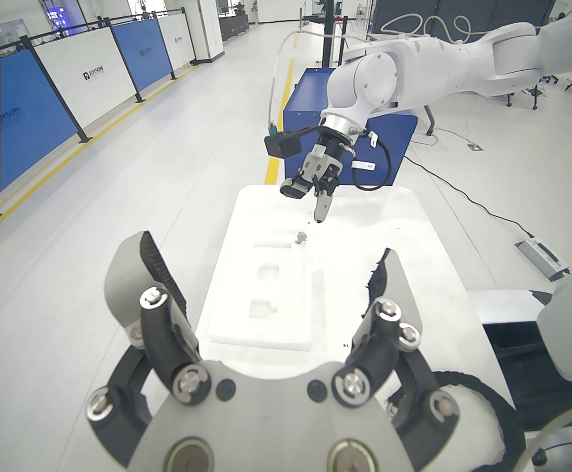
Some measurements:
distance from camera to the key @ x=300, y=238 (m): 0.5
pixel x=40, y=246 distance to camera (m): 1.5
camera proximity pixel x=394, y=195 vs pixel x=65, y=321: pixel x=394, y=195
pixel x=465, y=121 z distance from camera (m): 2.4
